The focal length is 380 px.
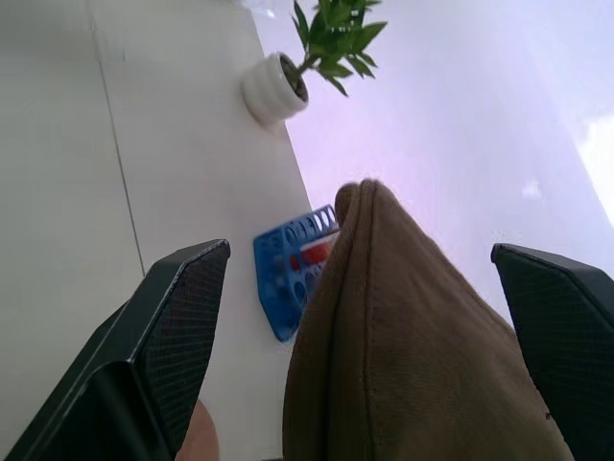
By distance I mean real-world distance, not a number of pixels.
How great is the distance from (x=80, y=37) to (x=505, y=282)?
0.412 m

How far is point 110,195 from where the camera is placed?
31.4 cm

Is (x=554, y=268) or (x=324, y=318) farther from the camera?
(x=324, y=318)

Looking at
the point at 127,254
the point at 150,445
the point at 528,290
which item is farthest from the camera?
the point at 127,254

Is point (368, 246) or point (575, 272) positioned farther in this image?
point (368, 246)

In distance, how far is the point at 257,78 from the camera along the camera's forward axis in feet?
1.947

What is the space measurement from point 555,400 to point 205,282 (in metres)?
0.079

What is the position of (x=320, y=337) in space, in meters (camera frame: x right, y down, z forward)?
(0.005, 0.028, 0.098)

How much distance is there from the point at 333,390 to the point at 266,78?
1.863 ft

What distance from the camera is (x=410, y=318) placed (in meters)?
0.108

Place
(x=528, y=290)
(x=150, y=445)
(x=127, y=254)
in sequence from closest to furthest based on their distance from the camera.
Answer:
(x=150, y=445) → (x=528, y=290) → (x=127, y=254)

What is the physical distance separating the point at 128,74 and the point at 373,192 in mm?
365

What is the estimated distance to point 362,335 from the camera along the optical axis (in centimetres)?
9.9

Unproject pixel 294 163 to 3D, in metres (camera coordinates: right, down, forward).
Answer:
(-0.018, -0.126, 0.716)

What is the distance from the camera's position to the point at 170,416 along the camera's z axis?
6.8cm

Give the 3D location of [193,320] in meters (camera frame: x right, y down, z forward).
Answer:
(-0.023, 0.019, 0.079)

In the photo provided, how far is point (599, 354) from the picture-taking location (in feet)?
0.215

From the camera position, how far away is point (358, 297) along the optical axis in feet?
0.339

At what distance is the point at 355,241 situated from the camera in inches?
4.54

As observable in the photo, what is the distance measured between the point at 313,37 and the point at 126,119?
30.6 cm

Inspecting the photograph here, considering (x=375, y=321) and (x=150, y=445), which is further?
(x=375, y=321)

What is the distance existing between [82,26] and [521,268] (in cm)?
42.9

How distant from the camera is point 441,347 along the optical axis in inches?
4.22
